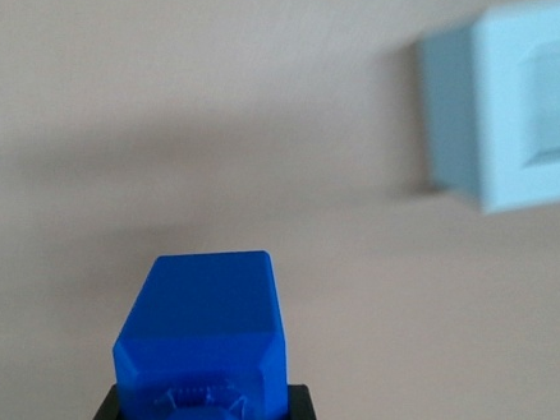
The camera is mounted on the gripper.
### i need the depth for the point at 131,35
0.287 m

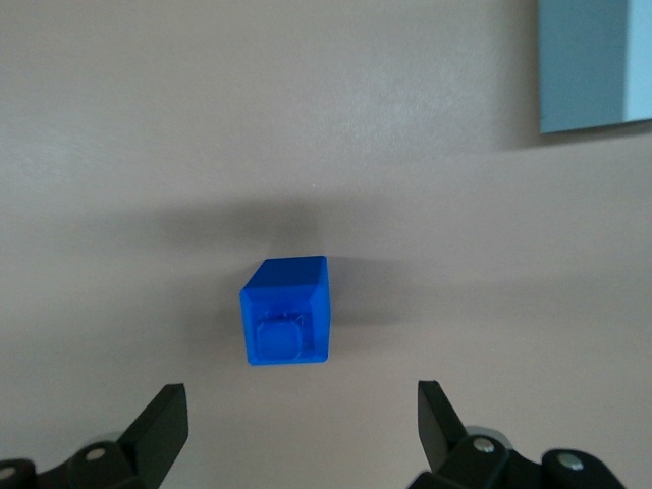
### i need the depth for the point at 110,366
0.297 m

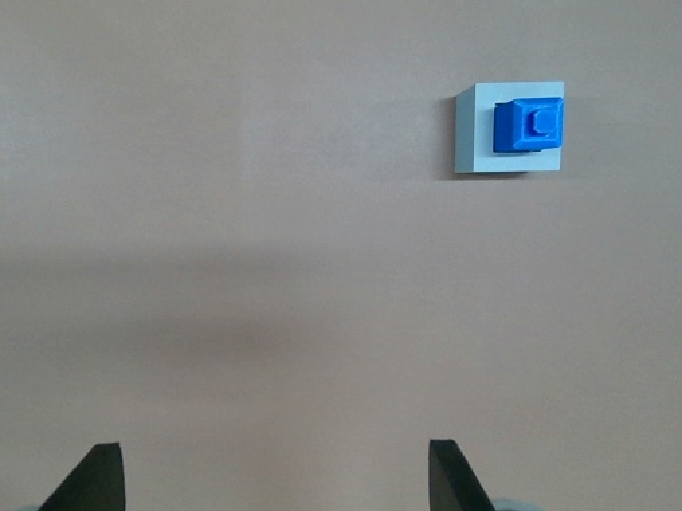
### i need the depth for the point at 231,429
0.662 m

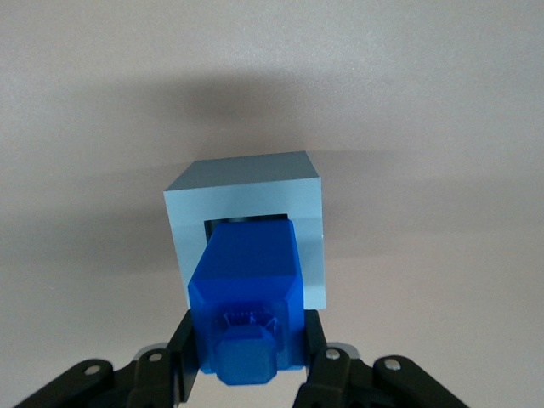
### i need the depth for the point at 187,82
0.238 m

